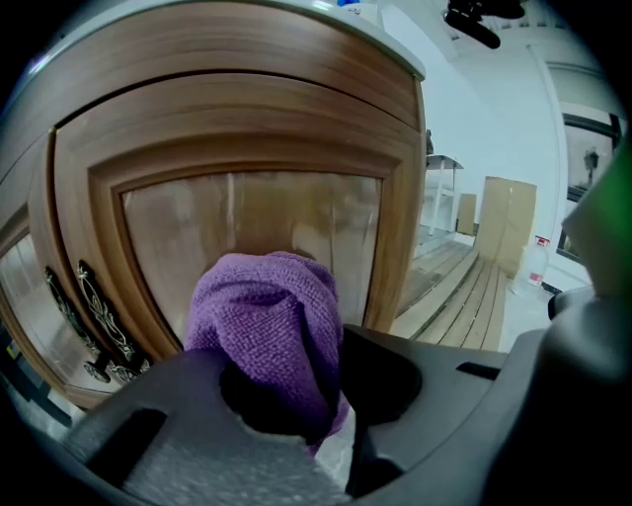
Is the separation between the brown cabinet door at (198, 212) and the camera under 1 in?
no
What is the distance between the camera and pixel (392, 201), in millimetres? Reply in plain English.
The camera sees pixel (392, 201) at a depth of 114 mm.
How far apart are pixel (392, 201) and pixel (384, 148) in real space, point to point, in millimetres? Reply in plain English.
The vector from pixel (392, 201) to pixel (384, 148) has a length of 42 mm.
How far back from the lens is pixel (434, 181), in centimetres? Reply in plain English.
Seen from the camera, pixel (434, 181) lies at a depth of 139.6 cm.
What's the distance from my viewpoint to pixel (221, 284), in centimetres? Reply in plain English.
Relative to the camera, pixel (221, 284) sits at a depth of 5.8 cm.
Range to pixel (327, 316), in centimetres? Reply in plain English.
Measured from the camera, pixel (327, 316) is 6.7 cm away.
